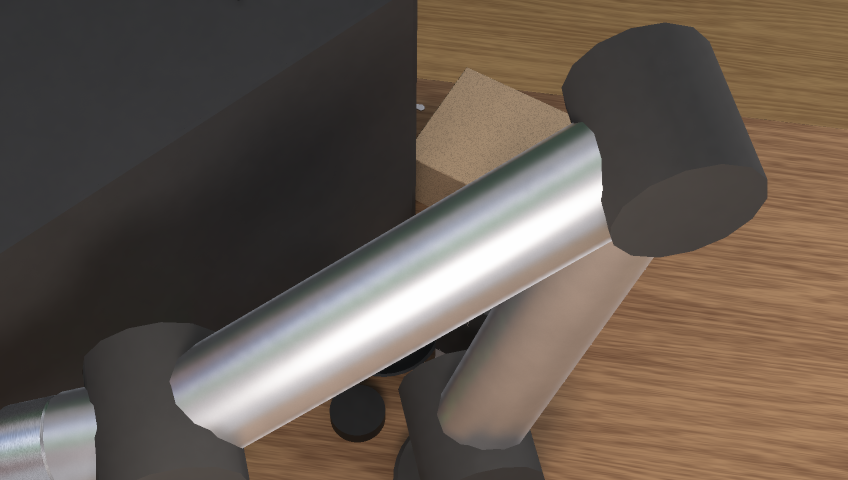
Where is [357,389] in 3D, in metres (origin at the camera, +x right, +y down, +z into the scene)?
(-0.061, 0.137, 1.373)

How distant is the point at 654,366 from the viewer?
4.612 feet

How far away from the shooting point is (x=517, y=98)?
147.8 centimetres

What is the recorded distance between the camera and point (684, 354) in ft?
4.634

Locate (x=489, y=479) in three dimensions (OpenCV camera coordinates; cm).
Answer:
(5.2, 18.9, 118.3)

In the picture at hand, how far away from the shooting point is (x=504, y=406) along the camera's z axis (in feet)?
3.676

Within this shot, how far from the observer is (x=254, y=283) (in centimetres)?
134.3

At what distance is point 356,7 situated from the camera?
1171 millimetres

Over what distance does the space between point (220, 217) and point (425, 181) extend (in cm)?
29.3

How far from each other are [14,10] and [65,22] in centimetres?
4.3

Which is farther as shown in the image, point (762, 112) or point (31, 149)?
point (762, 112)

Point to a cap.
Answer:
(357, 413)

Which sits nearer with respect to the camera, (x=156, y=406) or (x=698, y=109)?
(x=698, y=109)

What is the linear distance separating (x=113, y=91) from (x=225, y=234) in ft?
0.576

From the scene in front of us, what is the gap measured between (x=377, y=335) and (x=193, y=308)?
15.74 inches

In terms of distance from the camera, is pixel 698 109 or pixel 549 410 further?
pixel 549 410

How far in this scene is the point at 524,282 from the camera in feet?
3.044

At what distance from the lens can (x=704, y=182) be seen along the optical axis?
86.6 cm
